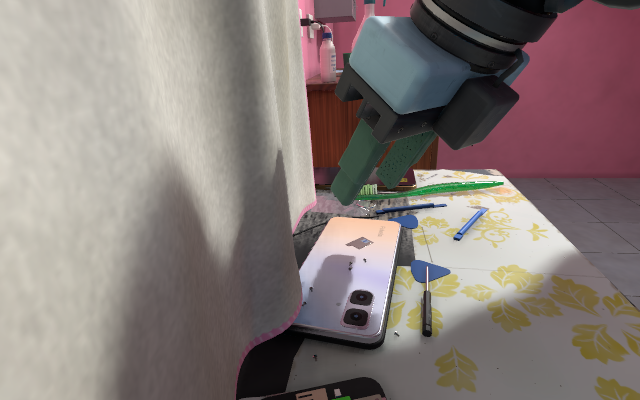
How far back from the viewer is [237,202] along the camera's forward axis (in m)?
0.150

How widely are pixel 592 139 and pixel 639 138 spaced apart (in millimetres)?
268

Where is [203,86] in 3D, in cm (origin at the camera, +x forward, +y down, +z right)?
(11.8, -3.8, -3.9)

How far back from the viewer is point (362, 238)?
1.076ft

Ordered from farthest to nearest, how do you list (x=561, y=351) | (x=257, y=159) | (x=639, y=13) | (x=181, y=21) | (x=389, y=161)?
(x=639, y=13) > (x=389, y=161) > (x=561, y=351) > (x=257, y=159) > (x=181, y=21)

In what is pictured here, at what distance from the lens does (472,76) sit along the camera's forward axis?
7.47 inches

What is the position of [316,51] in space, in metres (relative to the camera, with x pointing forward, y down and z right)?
(1.572, -0.660, -0.016)

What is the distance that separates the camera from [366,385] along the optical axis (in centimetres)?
18.0

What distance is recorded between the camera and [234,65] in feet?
0.431

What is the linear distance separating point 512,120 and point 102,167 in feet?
8.591

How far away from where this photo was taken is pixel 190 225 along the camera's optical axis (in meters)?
0.098

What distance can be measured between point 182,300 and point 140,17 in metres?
0.062

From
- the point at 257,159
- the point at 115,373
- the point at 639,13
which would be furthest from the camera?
the point at 639,13

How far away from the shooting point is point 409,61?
164 mm

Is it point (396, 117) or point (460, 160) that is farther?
point (460, 160)

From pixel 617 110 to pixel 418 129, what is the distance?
8.879 feet

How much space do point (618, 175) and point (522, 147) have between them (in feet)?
2.138

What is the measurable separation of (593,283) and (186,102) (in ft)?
1.012

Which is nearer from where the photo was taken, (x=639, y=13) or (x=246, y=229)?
(x=246, y=229)

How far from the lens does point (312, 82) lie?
1136mm

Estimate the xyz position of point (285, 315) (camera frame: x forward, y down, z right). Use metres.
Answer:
(0.193, 0.063, -0.019)

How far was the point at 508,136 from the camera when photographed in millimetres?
2328
